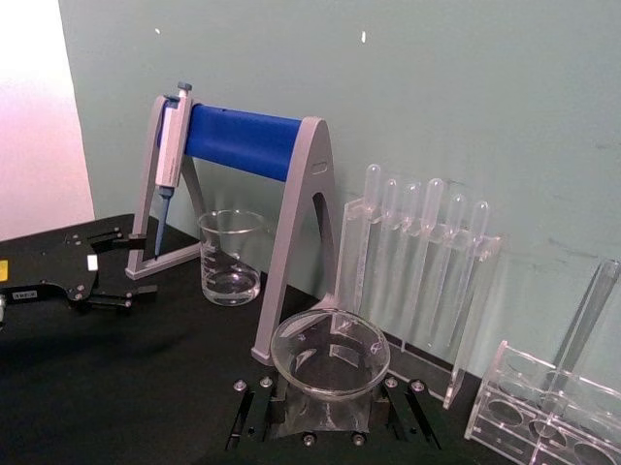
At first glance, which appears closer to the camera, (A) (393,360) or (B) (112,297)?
(B) (112,297)

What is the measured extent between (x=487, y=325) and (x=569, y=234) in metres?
0.133

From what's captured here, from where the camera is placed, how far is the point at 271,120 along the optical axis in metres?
0.427

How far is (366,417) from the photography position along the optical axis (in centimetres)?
14.0

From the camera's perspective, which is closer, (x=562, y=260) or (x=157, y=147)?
(x=562, y=260)

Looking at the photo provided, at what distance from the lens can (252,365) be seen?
43.8 cm

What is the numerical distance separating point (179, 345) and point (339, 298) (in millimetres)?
202

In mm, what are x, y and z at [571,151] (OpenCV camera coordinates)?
(230, -71, 332)

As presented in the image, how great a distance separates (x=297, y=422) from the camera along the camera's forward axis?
13.9cm

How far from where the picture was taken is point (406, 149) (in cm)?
42.9

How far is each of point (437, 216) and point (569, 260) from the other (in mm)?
127

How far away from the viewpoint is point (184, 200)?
747mm

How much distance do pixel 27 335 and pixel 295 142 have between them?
398mm

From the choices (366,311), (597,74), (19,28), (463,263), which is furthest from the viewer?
(19,28)

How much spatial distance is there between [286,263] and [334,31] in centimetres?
27.9

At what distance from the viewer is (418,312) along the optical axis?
46.8 cm

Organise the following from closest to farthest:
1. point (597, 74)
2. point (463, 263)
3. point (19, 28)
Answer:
point (597, 74) < point (463, 263) < point (19, 28)

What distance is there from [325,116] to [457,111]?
167 mm

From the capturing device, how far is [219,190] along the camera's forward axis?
2.220 feet

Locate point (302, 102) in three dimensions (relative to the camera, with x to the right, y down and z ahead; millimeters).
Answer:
(-8, -173, 505)

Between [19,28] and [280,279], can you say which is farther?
[19,28]

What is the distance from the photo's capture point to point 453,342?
1.479ft

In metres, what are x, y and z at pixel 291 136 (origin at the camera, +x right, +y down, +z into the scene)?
(-0.018, -0.104, 0.410)
